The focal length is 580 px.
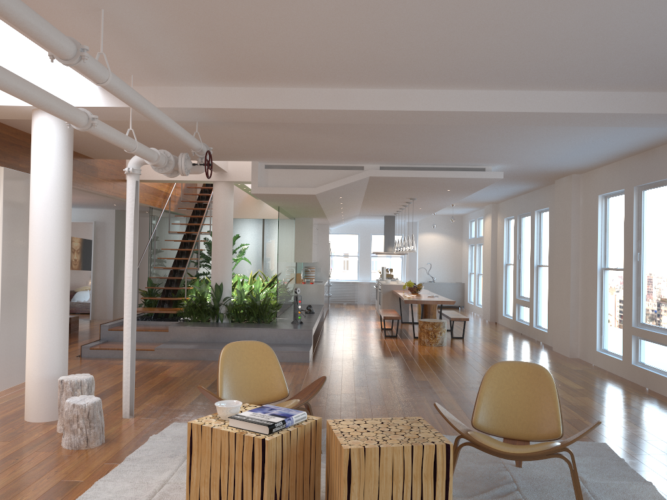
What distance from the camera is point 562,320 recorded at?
346 inches

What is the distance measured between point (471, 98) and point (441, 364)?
4184mm

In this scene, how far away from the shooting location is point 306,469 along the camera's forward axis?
312 cm

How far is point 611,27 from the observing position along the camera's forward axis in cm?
338

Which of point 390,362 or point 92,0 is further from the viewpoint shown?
point 390,362

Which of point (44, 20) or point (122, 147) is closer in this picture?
point (44, 20)

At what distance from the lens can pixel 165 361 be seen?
7617 mm

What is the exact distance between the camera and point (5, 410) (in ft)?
16.9

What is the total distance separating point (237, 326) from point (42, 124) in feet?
14.4

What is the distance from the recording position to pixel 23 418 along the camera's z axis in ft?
16.1

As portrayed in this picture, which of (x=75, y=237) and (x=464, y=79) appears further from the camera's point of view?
(x=75, y=237)

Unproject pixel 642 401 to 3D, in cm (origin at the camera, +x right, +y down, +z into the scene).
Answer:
(317, 155, 592)

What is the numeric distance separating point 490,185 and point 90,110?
7.03 metres

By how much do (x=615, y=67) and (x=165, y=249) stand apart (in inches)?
327

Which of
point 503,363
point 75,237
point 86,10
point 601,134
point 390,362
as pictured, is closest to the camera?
point 86,10

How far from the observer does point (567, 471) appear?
12.7 ft

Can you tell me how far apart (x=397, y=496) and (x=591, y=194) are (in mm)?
6597

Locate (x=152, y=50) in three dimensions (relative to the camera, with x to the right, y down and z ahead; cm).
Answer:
(-123, -135, 390)

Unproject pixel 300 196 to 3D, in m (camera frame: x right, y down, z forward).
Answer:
(-0.46, -0.76, 8.12)

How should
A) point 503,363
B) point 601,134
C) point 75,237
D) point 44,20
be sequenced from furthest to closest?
point 75,237 → point 601,134 → point 503,363 → point 44,20

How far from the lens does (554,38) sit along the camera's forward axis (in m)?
3.57

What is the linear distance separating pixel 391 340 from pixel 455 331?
81.6 inches

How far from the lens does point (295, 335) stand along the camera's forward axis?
834 cm
